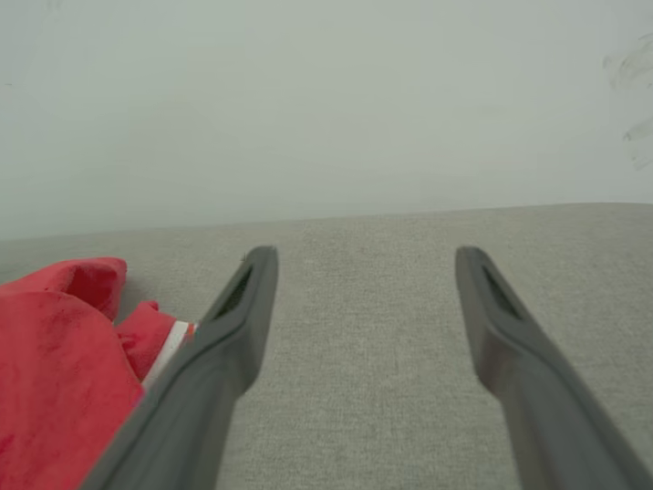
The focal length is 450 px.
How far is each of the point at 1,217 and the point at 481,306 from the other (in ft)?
2.84

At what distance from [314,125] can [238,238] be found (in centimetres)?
23.3

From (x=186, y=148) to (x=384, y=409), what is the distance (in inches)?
20.53

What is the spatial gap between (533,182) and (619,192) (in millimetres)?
128

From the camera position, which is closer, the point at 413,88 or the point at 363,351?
the point at 363,351

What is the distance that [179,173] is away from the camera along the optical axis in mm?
672

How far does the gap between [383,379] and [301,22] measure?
1.532 feet

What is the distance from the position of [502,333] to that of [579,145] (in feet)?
2.03

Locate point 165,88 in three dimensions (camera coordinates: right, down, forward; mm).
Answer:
(-218, -213, 613)

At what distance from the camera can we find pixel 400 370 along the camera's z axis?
26.7cm

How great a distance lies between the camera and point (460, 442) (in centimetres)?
22.3

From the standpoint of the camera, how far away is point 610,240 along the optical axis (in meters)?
0.37

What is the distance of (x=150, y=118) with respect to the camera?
635 mm

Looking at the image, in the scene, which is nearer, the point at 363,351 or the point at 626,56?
the point at 363,351

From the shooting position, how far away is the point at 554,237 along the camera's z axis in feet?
1.26

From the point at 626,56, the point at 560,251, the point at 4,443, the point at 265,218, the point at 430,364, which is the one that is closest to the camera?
the point at 4,443

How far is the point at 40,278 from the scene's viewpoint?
0.27m

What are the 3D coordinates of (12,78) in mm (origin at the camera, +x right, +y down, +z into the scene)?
(-436, -232, 631)

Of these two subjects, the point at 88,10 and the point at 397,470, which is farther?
the point at 88,10

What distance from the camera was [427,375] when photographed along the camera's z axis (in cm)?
26.1

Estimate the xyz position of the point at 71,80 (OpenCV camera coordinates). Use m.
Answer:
(-0.350, -0.226, 0.624)

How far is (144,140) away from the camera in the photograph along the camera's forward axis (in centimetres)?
65.3

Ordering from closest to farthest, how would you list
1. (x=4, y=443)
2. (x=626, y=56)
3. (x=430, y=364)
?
1. (x=4, y=443)
2. (x=430, y=364)
3. (x=626, y=56)
